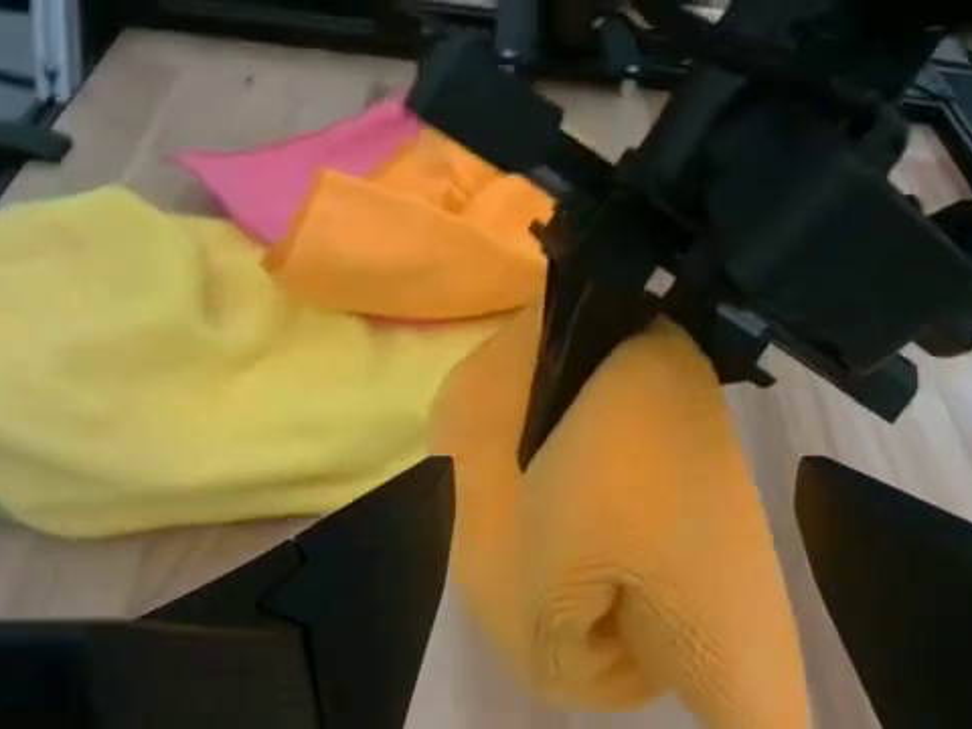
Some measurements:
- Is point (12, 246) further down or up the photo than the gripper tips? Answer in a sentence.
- Point (12, 246) is further up in the photo.
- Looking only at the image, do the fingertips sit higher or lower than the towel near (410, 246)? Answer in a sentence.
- In the image, the fingertips appear lower than the towel near (410, 246).
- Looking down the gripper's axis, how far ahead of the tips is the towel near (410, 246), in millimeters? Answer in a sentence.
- Along the gripper's pointing direction, the towel near (410, 246) lies ahead of the fingertips by 248 mm.
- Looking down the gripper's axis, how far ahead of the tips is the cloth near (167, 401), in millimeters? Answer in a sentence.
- Along the gripper's pointing direction, the cloth near (167, 401) lies ahead of the fingertips by 175 mm.
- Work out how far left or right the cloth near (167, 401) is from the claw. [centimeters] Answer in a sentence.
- The lateral move that lines the hand up with the cloth near (167, 401) is 19.6 cm to the left.
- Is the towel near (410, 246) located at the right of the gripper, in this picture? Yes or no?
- no
